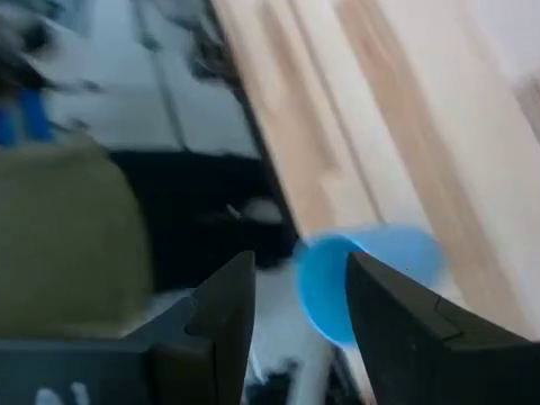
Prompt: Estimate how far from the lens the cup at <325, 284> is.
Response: ~0.273 m

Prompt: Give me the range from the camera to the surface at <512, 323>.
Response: ~0.268 m

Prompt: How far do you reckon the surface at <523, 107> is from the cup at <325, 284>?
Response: ~0.183 m

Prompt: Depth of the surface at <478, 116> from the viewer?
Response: ~0.270 m

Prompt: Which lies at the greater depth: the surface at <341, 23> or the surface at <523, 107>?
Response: The surface at <341, 23>

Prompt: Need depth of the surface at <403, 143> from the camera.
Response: ~0.317 m

